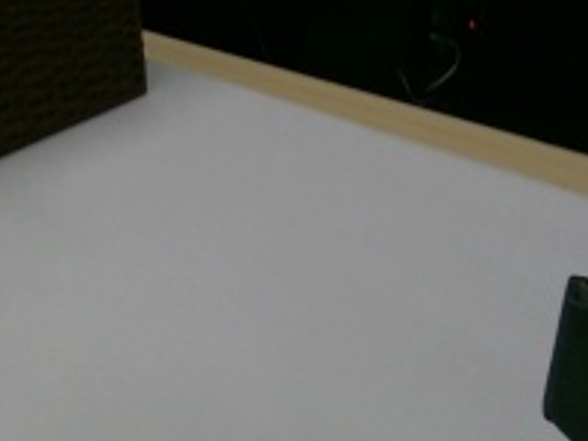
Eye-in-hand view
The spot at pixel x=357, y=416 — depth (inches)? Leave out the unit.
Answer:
10.7
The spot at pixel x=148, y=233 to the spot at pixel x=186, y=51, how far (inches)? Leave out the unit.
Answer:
14.4
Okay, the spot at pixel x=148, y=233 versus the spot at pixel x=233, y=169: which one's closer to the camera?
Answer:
spot at pixel x=148, y=233
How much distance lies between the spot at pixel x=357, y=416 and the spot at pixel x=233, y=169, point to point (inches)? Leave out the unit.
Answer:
8.4
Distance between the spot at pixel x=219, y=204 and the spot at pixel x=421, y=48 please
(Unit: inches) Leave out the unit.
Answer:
56.8
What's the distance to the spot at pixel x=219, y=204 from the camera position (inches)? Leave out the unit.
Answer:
15.9
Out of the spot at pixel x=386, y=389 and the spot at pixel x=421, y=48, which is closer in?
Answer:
spot at pixel x=386, y=389
